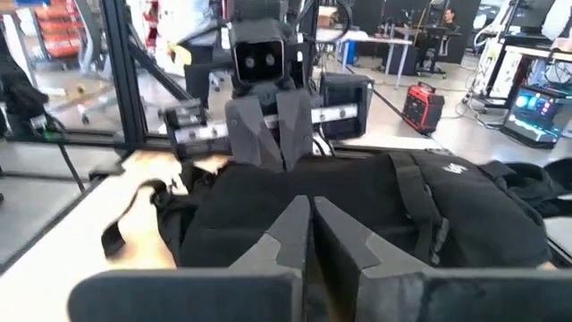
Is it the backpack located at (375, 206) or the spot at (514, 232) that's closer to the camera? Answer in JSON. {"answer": "spot at (514, 232)"}
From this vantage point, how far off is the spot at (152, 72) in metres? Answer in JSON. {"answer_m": 0.579}
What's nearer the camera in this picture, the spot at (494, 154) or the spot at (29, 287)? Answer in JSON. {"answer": "spot at (29, 287)"}
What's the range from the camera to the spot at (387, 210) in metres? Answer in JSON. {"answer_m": 0.331}
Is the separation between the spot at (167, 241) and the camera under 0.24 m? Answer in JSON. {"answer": false}
